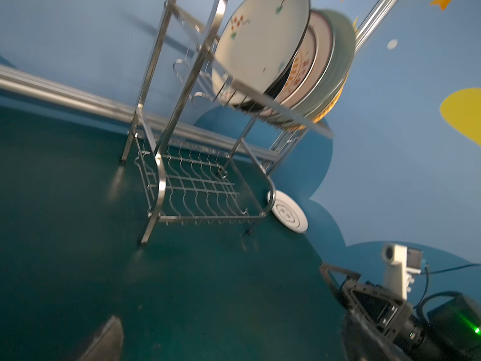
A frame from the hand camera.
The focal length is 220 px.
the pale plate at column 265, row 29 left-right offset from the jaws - 6 centimeters to the right
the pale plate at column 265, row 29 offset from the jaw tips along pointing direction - 39 centimeters
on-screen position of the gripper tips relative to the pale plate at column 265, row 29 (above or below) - below
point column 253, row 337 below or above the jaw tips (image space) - below
